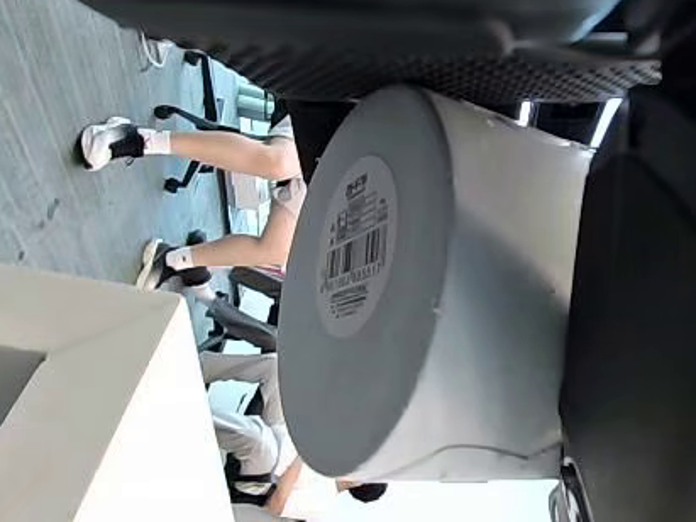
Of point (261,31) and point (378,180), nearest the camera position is point (261,31).
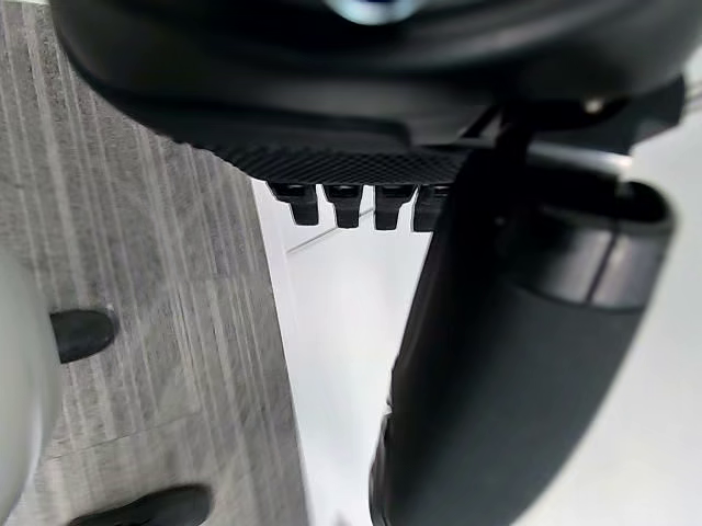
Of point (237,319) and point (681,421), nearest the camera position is point (681,421).
